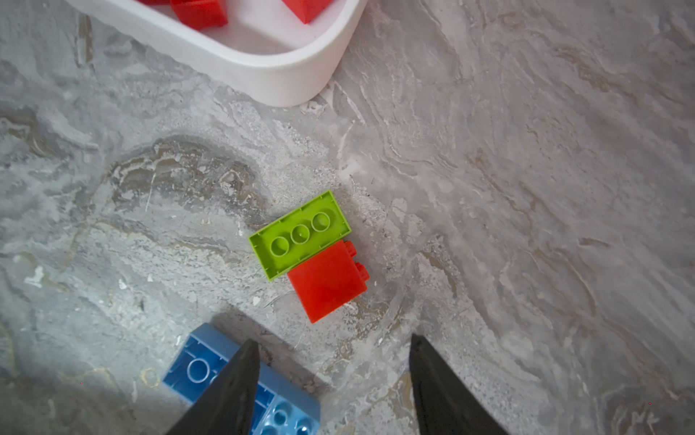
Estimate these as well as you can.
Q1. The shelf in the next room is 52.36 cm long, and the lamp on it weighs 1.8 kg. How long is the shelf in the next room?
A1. The shelf in the next room is 52.36 cm long.

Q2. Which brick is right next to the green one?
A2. A red brick

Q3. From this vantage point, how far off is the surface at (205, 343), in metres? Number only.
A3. 0.148

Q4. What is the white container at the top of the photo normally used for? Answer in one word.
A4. Storage

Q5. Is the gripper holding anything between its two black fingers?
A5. No, there is nothing held between the gripper's fingers.

